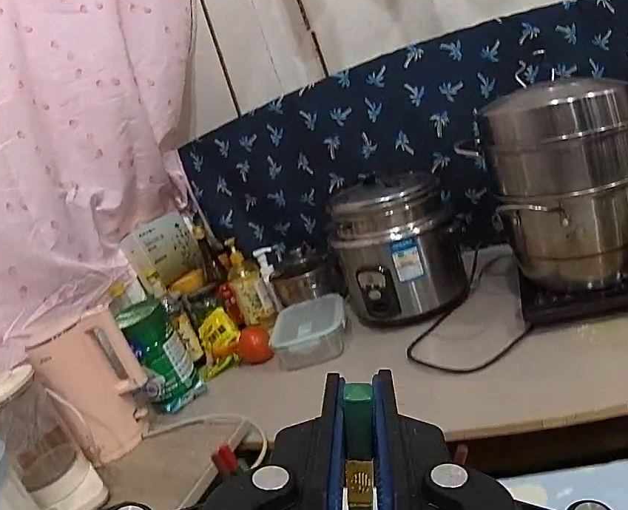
Operator: distance from camera to point column 200, row 390?
Robot: 0.893 m
Operator: How much further away from here is point column 268, row 225 than point column 393, row 106?
Robot: 0.276 m
Operator: Need the closer of point column 316, row 315 and point column 162, row 256 to the camera.
Robot: point column 316, row 315
Operator: how far away is point column 206, row 325 from point column 200, row 390
Robot: 0.188 m
